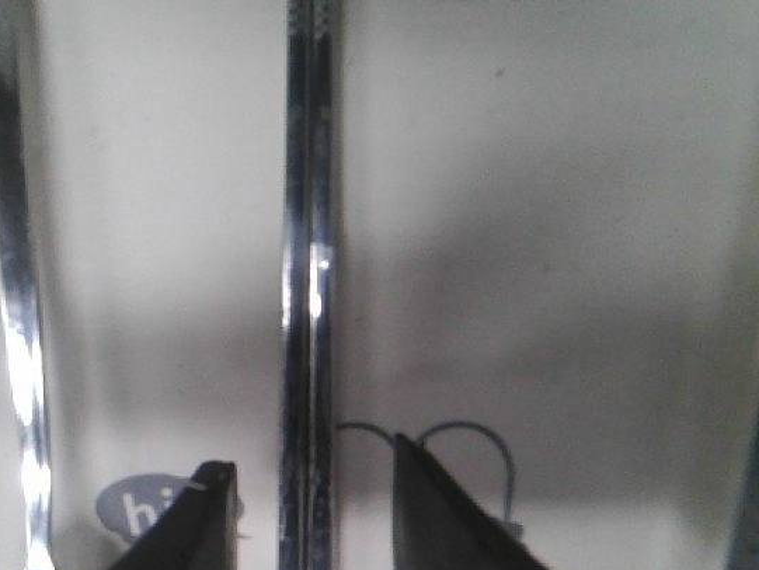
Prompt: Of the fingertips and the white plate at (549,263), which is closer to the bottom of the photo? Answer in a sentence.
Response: The fingertips are closer to the bottom edge than the white plate at (549,263).

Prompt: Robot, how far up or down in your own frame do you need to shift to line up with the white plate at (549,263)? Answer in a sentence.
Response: The vertical component of the white plate at (549,263)'s offset from the gripper axis, in the wrist image, is 3.5 centimetres up.

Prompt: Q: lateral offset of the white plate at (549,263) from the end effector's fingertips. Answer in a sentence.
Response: In the left-right direction, the white plate at (549,263) is displaced from the claw by 4.3 centimetres right.

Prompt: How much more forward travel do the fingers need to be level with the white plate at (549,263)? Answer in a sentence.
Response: For the fingertips to be even with the white plate at (549,263), the arm must advance 3.0 centimetres.

